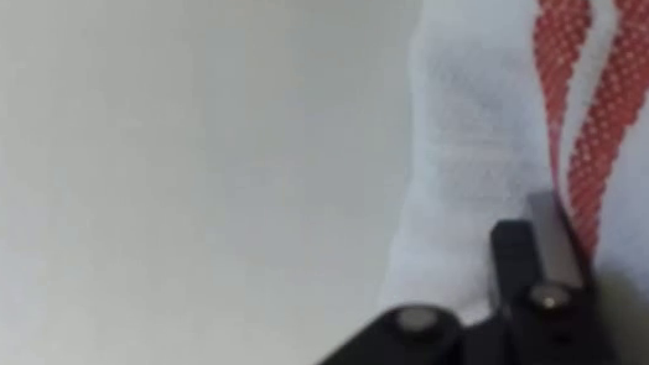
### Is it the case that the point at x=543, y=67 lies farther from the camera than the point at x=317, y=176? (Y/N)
N

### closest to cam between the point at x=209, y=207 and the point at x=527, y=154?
the point at x=527, y=154

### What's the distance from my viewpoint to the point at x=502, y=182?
16.7 centimeters

